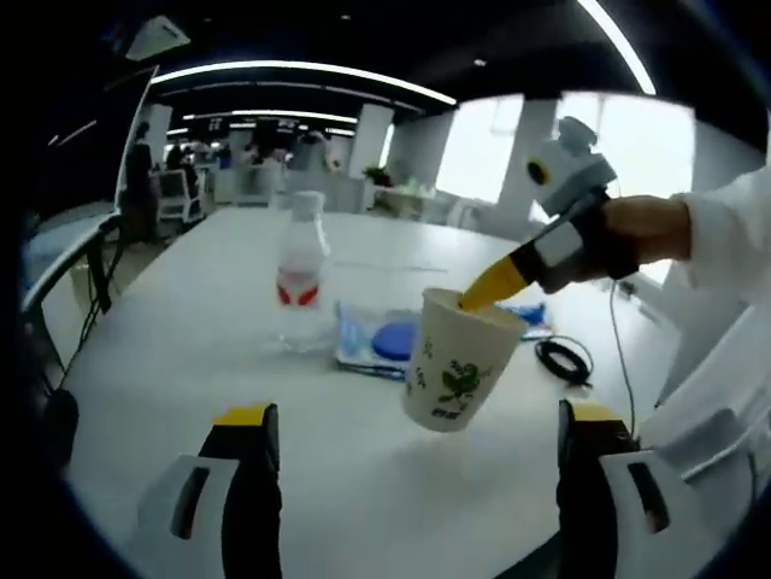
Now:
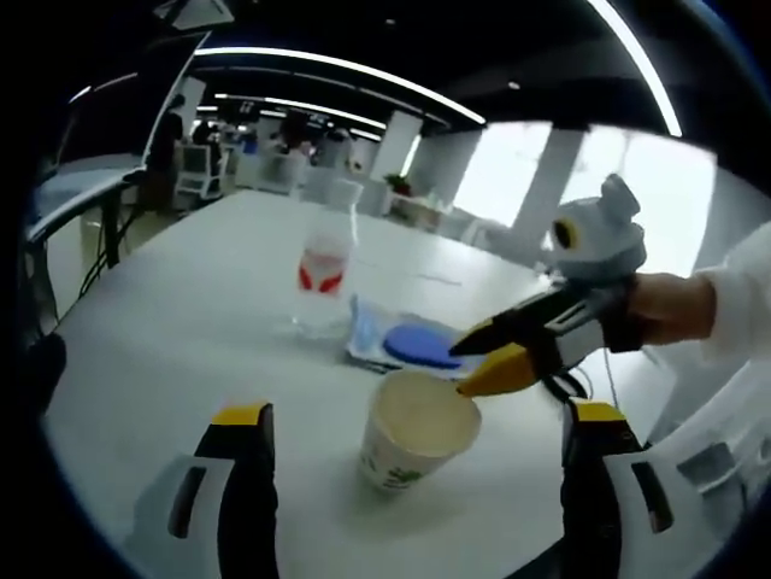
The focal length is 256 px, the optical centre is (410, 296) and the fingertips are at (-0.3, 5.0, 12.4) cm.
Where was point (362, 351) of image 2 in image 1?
[351, 357]
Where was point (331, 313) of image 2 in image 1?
[316, 323]
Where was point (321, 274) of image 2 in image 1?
[297, 288]
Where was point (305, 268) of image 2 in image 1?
[281, 284]
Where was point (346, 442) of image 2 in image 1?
[344, 447]
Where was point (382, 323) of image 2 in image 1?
[368, 325]
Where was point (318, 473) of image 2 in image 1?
[320, 482]
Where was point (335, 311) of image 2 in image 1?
[319, 321]
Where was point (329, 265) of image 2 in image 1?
[303, 280]
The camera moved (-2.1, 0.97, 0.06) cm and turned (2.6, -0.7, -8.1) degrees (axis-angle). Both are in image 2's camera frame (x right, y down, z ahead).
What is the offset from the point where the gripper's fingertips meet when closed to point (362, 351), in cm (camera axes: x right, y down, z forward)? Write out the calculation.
Match in image 1: (351, 357)
Lens distortion: too large to triangulate
Depth by eye ≈ 28.1 cm
Right of the camera ≈ -5.3 cm
Down from the camera ≈ 6.2 cm
Offset = (right, down, depth) - fingertips = (-5.3, 6.2, 28.1) - (-0.3, 5.0, 12.4) = (-5.0, 1.2, 15.7) cm
Would the fingertips close on that exact spot? no
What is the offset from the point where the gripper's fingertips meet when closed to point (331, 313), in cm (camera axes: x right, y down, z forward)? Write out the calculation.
Match in image 1: (316, 323)
Lens distortion: too large to triangulate
Depth by eye ≈ 27.6 cm
Right of the camera ≈ -8.7 cm
Down from the camera ≈ 1.8 cm
Offset = (right, down, depth) - fingertips = (-8.7, 1.8, 27.6) - (-0.3, 5.0, 12.4) = (-8.4, -3.2, 15.2) cm
Would the fingertips close on that exact spot? no
